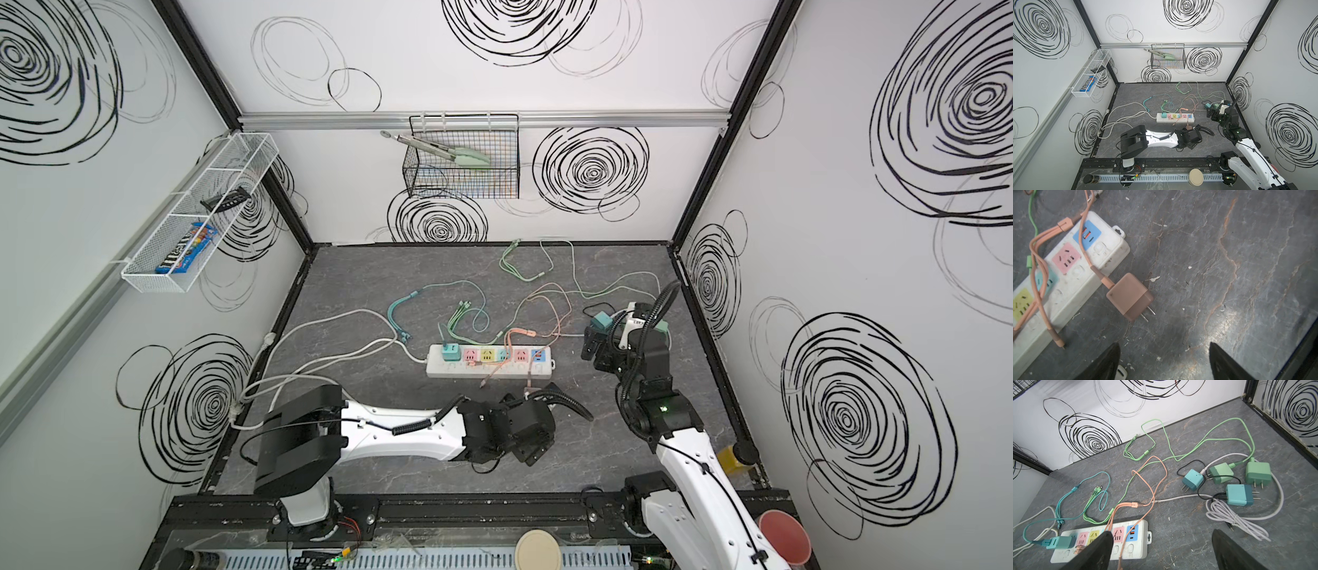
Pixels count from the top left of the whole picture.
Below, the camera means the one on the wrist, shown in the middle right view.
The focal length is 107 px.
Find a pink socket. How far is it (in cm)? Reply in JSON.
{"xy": [1066, 257], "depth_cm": 15.0}
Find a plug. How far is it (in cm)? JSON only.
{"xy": [1130, 296], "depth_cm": 13.0}
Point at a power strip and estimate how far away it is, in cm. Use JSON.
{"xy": [1105, 255], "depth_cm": 14.3}
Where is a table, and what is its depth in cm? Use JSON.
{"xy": [1244, 272], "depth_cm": 14.8}
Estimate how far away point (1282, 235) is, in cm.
15.0
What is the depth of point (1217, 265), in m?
0.15
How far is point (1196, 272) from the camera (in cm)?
15.6
